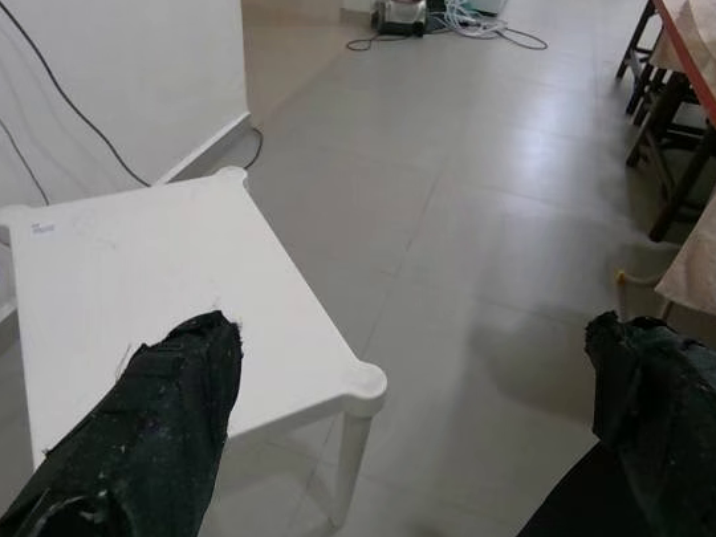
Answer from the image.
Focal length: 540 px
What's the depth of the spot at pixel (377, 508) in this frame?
~90.5 cm.

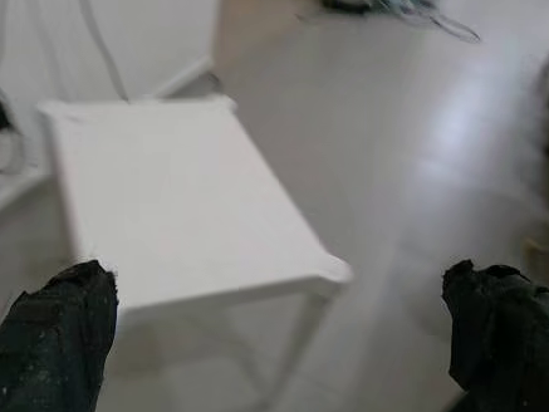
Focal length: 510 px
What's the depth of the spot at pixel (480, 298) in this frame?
~9.3 cm.

